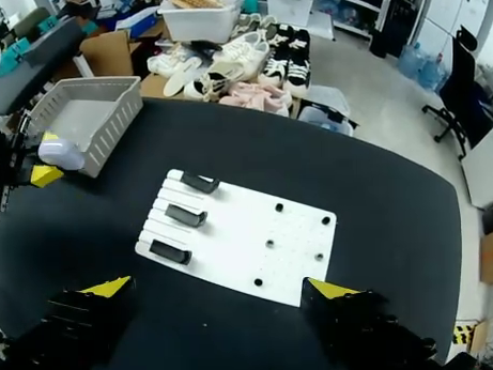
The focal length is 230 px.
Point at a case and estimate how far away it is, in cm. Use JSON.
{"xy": [62, 153], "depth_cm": 18.3}
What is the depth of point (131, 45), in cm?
141.9
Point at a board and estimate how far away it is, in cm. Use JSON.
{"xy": [290, 251], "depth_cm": 32.2}
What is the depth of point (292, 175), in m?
0.383
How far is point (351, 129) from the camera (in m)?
1.065
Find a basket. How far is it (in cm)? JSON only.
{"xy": [94, 111], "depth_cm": 51.1}
